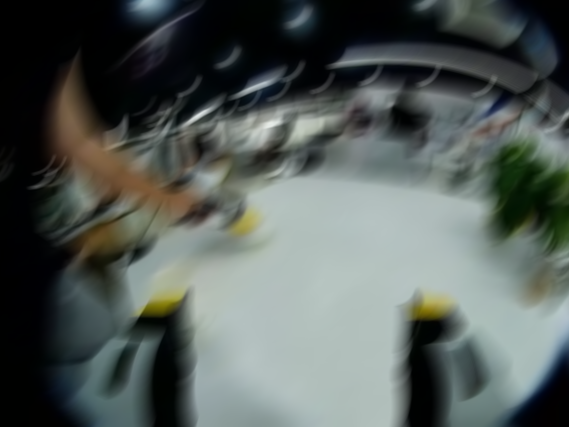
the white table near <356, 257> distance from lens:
15.1 inches.
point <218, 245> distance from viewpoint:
18.9 inches.
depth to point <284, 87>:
190.4 inches.
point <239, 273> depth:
14.7 inches.
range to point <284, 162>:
219.3 inches.
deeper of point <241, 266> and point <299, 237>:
Point <299, 237>.
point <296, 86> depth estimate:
186.1 inches.
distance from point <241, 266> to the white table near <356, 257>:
9.9 inches.
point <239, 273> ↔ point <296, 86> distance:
235.1 inches.
